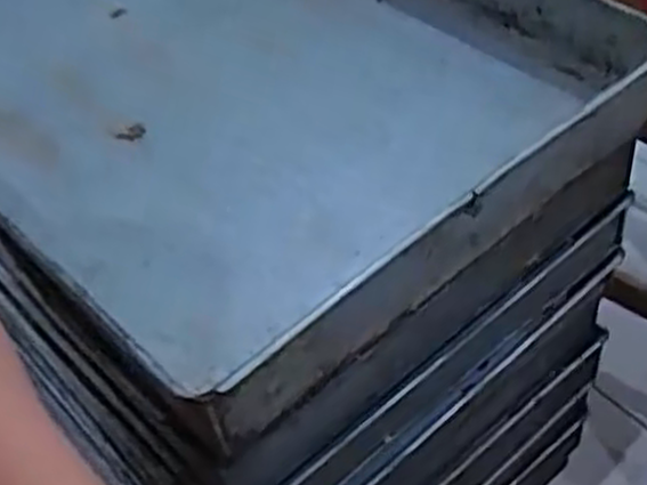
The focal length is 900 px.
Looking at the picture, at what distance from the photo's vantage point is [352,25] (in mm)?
706

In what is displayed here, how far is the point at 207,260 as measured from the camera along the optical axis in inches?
20.81

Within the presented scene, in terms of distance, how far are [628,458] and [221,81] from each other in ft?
2.537

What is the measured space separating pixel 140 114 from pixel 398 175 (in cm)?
19.9

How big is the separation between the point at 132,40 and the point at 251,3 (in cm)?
10.0

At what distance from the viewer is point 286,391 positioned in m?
0.433

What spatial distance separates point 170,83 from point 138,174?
10.2cm

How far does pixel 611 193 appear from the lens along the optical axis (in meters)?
0.594

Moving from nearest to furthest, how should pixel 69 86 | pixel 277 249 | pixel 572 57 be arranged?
1. pixel 277 249
2. pixel 572 57
3. pixel 69 86

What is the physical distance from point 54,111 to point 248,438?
0.341 m

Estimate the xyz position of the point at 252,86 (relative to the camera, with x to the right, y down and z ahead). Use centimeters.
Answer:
(-5.0, -11.3, 66.2)

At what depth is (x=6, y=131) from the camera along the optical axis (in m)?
0.649

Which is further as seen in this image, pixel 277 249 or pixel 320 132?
pixel 320 132

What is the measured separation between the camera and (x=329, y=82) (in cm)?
65.1

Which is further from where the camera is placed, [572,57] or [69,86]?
[69,86]

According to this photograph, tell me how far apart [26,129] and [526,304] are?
367 mm

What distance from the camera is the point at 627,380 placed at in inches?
47.10

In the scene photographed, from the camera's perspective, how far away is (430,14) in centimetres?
69.0

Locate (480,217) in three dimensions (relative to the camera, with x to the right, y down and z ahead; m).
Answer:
(0.085, -0.013, 0.474)

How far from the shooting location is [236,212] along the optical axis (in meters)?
0.563

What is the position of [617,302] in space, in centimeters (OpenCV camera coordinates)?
(38.6, 7.9, 114.3)

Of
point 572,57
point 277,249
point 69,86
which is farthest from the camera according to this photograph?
point 69,86
